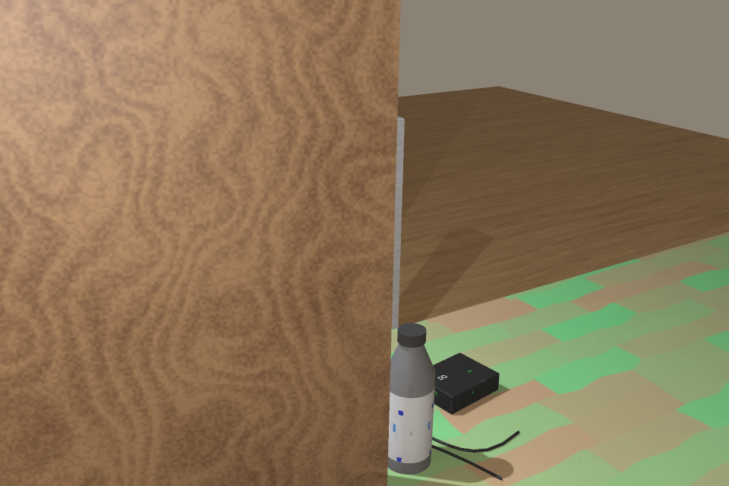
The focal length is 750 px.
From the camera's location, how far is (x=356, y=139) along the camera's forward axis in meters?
0.400

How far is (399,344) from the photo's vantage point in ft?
2.570

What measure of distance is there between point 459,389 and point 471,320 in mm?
244

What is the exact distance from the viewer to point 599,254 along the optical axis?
119.31 inches

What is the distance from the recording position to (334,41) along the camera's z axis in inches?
14.85

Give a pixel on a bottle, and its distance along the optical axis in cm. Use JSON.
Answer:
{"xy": [411, 402], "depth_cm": 78.3}

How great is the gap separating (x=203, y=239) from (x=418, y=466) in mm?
512

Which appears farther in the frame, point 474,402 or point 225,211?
point 474,402

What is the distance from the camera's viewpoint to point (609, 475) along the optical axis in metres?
0.819

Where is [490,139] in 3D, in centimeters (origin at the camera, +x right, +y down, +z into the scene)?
(81.4, -66.7, 482.3)

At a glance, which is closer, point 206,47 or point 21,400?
point 206,47

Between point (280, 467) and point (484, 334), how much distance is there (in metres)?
0.695

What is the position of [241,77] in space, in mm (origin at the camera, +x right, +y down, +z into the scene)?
(-60, -81, 368)

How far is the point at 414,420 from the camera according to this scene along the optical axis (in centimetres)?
79.1

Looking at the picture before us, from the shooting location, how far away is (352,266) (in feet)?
1.399

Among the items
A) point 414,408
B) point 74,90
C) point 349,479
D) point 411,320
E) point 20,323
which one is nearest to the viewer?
point 74,90

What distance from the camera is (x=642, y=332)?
1.127m

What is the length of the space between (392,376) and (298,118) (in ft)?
1.484
